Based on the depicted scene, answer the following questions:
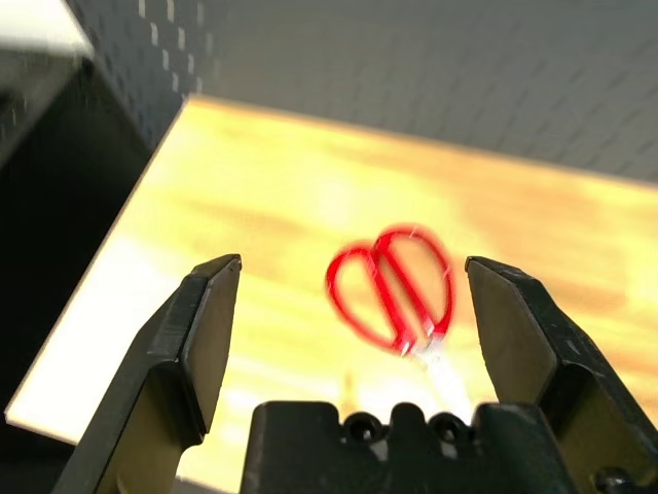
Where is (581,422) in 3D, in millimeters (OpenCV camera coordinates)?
(48, 33, 75)

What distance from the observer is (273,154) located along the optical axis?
346mm

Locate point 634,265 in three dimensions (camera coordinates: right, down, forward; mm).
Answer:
(224, 14, 289)

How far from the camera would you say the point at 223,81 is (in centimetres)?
34.8

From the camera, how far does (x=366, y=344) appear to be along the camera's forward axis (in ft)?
0.88

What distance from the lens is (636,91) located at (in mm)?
256

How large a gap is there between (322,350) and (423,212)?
13.3cm

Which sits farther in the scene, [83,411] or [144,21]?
[144,21]

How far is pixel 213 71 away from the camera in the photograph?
34.0cm

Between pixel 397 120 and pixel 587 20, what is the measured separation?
141mm

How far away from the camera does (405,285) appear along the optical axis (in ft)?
0.93

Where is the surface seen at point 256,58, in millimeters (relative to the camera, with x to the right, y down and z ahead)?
(-55, -148, 316)

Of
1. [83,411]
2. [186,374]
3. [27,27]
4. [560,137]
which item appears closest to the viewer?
[186,374]

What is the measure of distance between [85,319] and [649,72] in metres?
0.40

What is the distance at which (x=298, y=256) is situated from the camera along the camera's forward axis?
30.1 centimetres

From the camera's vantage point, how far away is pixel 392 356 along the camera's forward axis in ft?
0.87

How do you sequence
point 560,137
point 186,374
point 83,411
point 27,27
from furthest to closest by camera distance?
point 27,27 → point 560,137 → point 83,411 → point 186,374

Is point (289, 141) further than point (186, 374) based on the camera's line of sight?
Yes

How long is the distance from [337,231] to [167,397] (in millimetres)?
238

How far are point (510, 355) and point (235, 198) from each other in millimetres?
268

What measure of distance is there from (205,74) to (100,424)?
0.34 meters

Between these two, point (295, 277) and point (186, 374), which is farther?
point (295, 277)

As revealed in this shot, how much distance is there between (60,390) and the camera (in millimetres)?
259
